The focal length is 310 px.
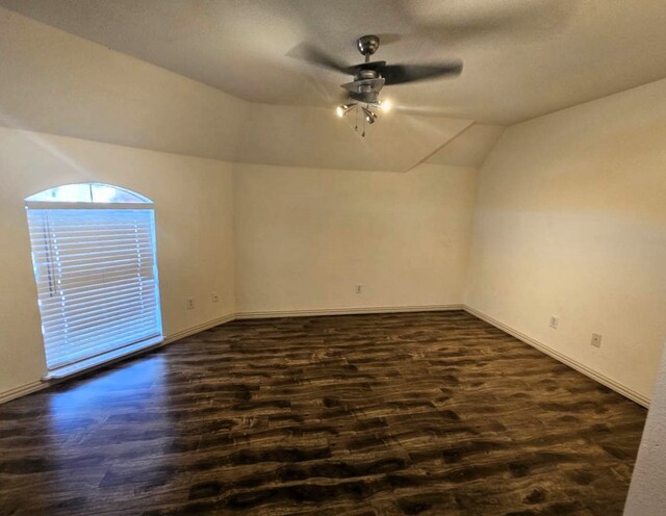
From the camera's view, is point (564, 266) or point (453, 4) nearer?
point (453, 4)

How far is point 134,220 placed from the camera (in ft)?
9.39

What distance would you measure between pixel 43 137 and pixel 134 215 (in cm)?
84

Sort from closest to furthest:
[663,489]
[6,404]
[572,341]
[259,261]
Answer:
[663,489]
[6,404]
[572,341]
[259,261]

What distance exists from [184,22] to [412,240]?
338 cm

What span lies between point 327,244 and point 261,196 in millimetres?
1024

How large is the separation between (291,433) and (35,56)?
8.91ft

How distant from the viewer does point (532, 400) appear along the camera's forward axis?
239 centimetres

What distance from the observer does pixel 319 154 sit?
3602 millimetres

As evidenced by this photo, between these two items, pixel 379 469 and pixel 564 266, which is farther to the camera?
pixel 564 266

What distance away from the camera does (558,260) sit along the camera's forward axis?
119 inches

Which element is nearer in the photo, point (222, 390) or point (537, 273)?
point (222, 390)

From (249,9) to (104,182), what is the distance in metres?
1.94

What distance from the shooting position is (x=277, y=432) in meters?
1.99

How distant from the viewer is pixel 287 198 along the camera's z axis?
150 inches

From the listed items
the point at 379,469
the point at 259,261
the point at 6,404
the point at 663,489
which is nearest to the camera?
the point at 663,489

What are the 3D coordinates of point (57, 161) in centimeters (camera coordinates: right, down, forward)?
(-205, -72, 229)

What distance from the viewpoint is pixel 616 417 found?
2.21 meters

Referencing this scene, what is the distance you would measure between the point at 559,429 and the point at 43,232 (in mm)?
3961

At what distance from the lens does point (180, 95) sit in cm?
245

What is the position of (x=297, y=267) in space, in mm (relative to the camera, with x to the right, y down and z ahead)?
(-466, 128, 3982)

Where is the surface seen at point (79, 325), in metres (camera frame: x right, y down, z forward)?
(-2.13, 0.56, 2.58)

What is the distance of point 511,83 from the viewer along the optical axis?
230 cm
